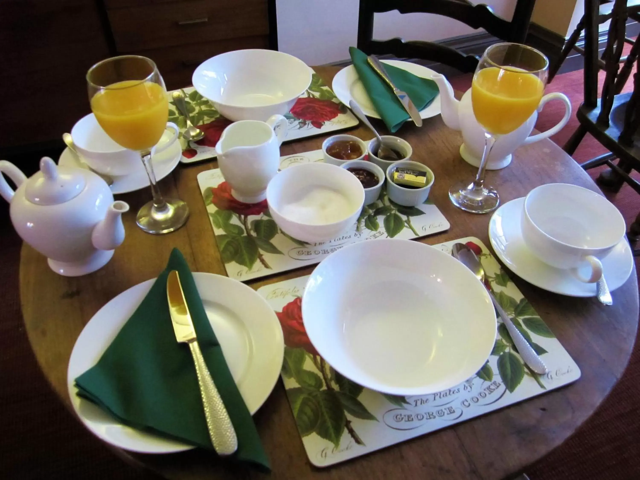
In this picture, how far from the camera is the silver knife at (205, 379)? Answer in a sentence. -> It's 61.6cm away.
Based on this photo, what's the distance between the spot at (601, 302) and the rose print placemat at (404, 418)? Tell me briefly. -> Straight line: 28.4cm.
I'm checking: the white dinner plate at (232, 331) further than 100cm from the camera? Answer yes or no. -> No
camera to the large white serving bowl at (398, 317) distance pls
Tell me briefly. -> Depth: 68.9cm.
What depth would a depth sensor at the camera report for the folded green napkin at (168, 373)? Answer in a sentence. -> The camera is 62.6cm from the folded green napkin at (168, 373).
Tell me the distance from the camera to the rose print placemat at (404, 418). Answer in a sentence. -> I'd say 61.7cm.
